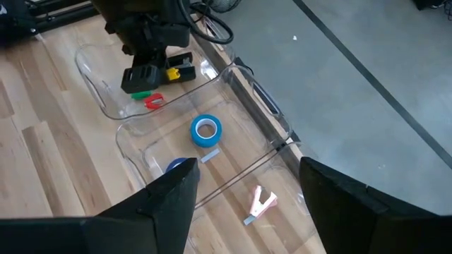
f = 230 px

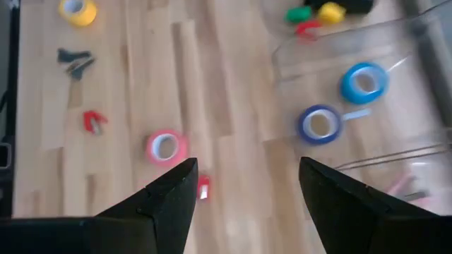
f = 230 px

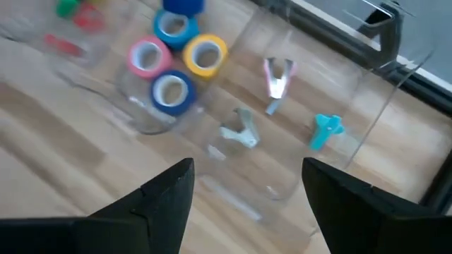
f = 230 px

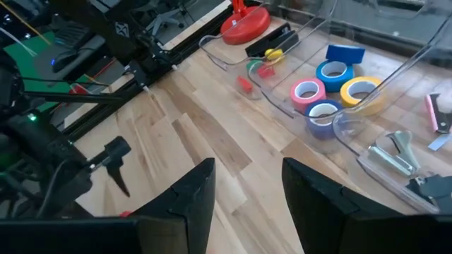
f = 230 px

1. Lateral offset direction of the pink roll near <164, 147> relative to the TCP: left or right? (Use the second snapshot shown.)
Left.
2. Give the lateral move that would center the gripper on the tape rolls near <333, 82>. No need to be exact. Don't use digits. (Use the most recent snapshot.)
Right: seven inches.
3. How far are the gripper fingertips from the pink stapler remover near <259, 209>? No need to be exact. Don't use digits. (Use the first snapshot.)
Thirteen inches.
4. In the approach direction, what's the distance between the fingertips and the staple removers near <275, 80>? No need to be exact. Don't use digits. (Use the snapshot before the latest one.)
Nine inches.
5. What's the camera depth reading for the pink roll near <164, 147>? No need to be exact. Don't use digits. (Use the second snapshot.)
Sixteen inches.
